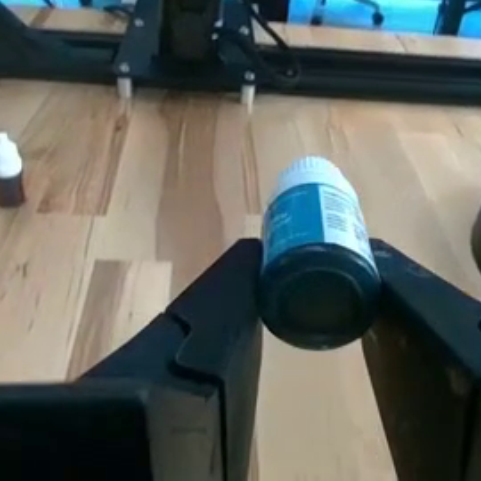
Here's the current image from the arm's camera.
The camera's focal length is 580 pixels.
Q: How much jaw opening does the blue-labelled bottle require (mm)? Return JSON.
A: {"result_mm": 17}
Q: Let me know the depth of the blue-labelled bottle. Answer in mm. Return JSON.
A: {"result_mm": 86}
